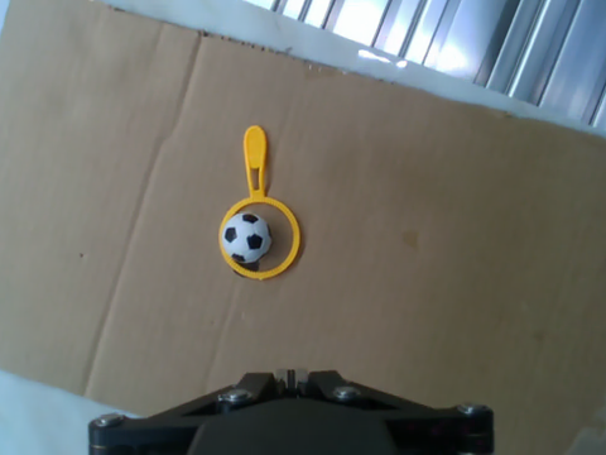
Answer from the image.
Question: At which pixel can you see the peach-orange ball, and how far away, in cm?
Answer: No peach-orange ball in this image

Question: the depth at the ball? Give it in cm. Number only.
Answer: 38.6

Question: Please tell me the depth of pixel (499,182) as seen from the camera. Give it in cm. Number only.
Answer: 40.6

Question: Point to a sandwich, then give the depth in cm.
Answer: Not visible

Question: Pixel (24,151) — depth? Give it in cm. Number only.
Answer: 43.2

